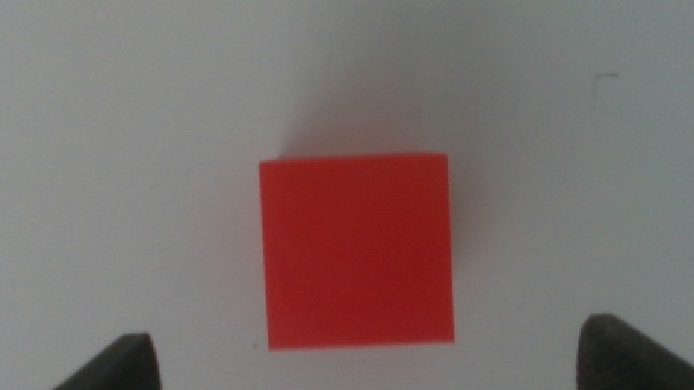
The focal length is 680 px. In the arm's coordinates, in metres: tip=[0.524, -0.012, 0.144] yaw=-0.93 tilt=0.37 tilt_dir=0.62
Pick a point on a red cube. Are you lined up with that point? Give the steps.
Red cube: pixel (354, 207)
Going straight down, the gripper lands at: (372, 307)
Gap right in the picture ≈ -0.004 m
Gap up in the picture ≈ 0.027 m
Picture right, in the arm's axes = (cos(yaw), sin(yaw)) = (cos(-0.93), sin(-0.93)) = (0.598, -0.802)
Picture up, in the arm's axes = (-sin(yaw), cos(yaw)) = (0.802, 0.598)
Move = gap right × picture right + gap up × picture up = -0.004 × (0.598, -0.802) + 0.027 × (0.802, 0.598) = (0.019, 0.019) m
Target = tip + move = (0.524, -0.012) + (0.019, 0.019) = (0.543, 0.007) m
Length of the move = √(0.019² + 0.019²) = 0.027 m
Lined up (within 0.02 m)? 0.027 ≥ 0.02, so no
